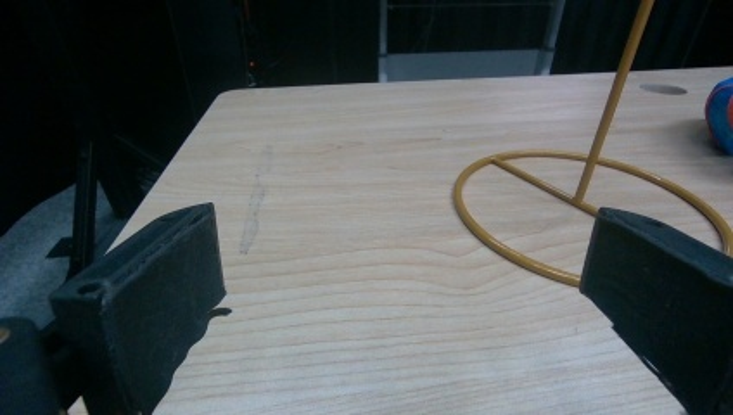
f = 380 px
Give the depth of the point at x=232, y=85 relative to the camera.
1317 mm
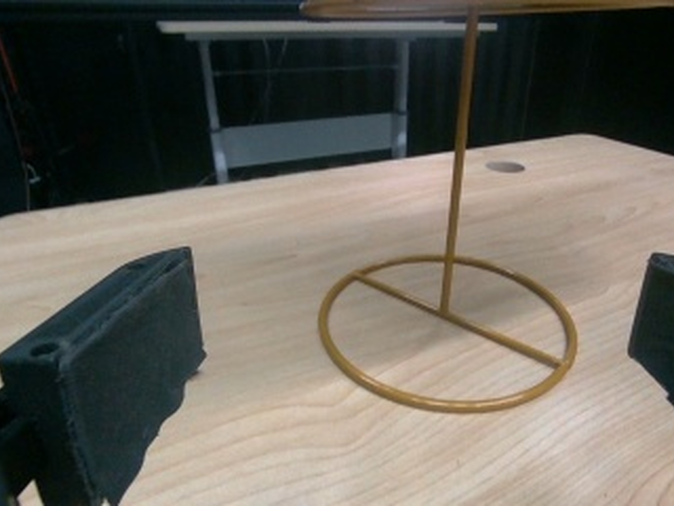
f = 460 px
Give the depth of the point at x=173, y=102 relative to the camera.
1672 mm
